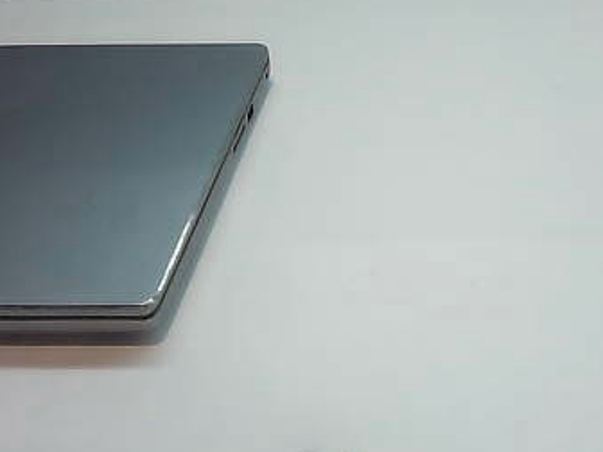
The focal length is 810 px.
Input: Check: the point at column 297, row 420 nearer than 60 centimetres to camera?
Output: Yes
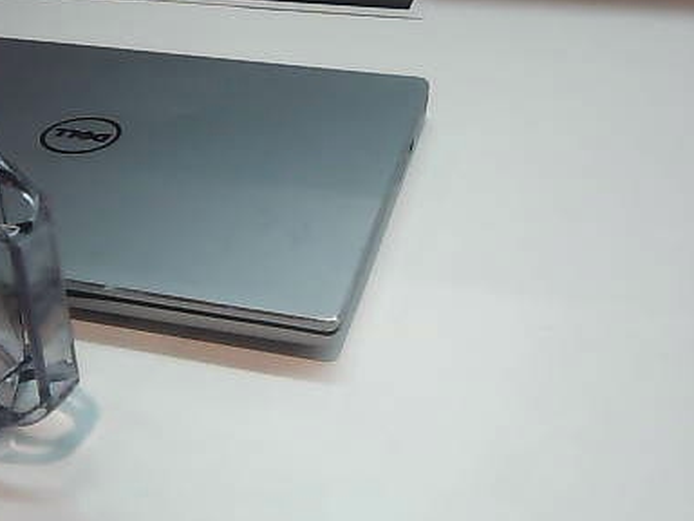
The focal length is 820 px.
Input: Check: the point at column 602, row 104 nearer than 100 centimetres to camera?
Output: Yes
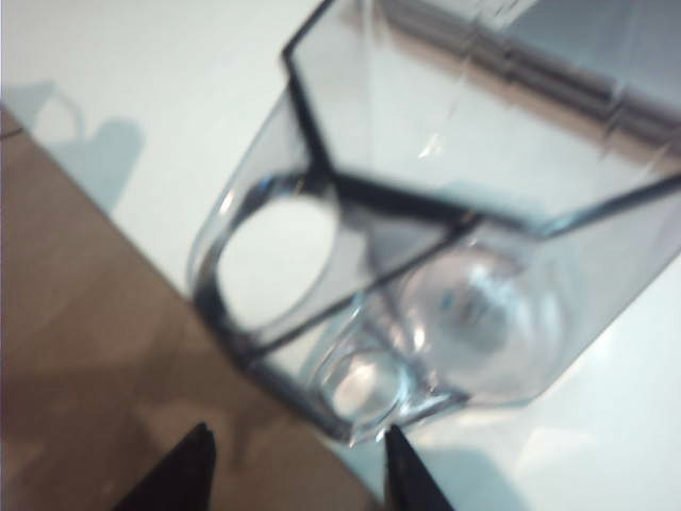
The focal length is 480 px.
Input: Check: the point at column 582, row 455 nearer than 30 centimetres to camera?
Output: Yes
